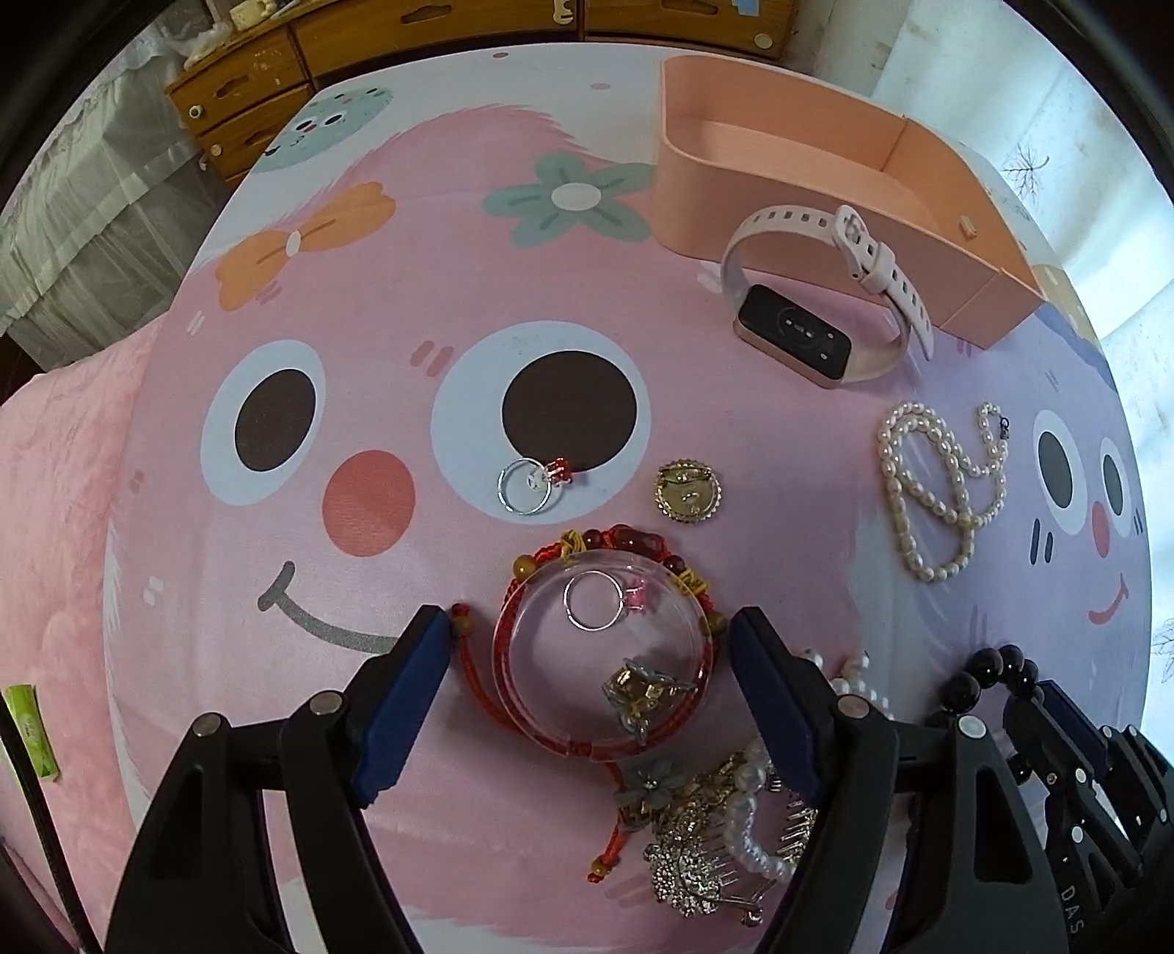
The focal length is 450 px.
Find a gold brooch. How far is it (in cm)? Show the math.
Position in the image: (690, 492)
Opposite edges: (654, 491), (721, 491)
Size in pixels = 721 − 654 = 67 px
True size ≈ 2.0 cm
Distance from the camera = focal length × true size / size in pixels = 450 × 2.0 / 67 = 13.4 cm
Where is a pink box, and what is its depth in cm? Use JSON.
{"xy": [808, 169], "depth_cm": 17.1}
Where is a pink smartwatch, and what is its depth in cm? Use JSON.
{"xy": [815, 294], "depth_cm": 15.0}
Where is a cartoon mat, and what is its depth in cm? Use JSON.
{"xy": [367, 368], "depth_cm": 14.2}
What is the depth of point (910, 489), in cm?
12.9
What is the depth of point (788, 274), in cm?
14.9
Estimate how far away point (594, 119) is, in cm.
18.1
